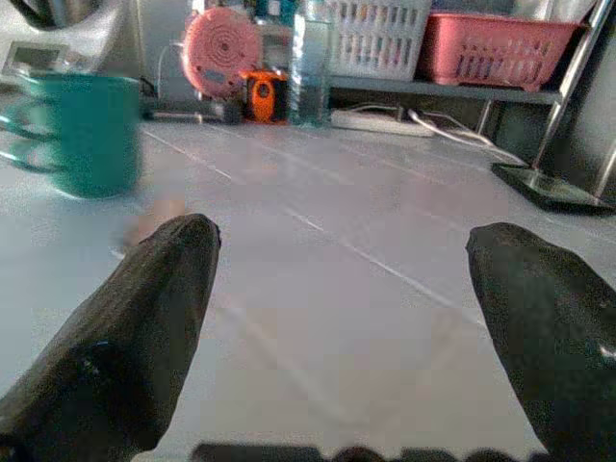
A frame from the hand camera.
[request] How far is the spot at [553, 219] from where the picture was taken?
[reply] 36.4 cm
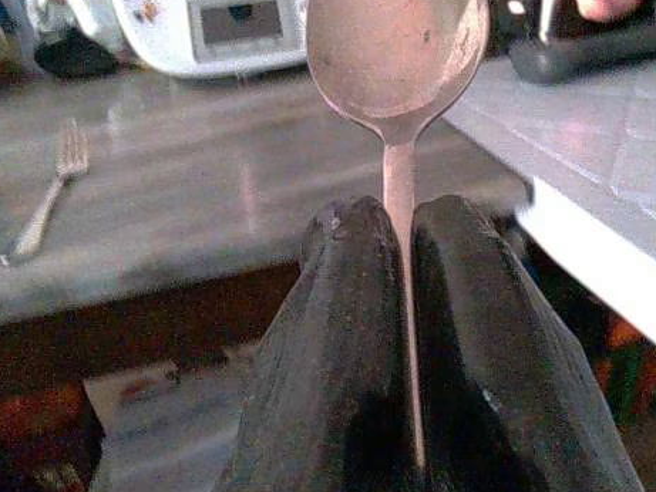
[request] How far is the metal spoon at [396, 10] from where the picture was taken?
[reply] 12.0 cm
